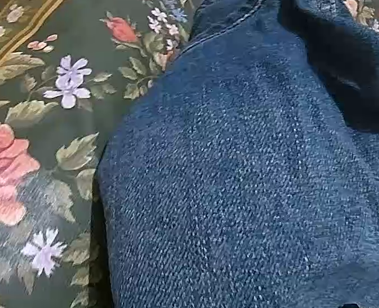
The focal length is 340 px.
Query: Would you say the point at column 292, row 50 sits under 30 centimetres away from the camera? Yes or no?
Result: Yes.
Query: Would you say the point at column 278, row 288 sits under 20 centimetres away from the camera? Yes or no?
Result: Yes.
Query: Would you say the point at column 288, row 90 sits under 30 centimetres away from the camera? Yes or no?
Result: Yes.
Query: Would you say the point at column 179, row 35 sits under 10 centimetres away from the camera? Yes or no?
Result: No.
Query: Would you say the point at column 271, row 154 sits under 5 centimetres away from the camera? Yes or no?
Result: No.
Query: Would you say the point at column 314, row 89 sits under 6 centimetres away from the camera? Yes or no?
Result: No.
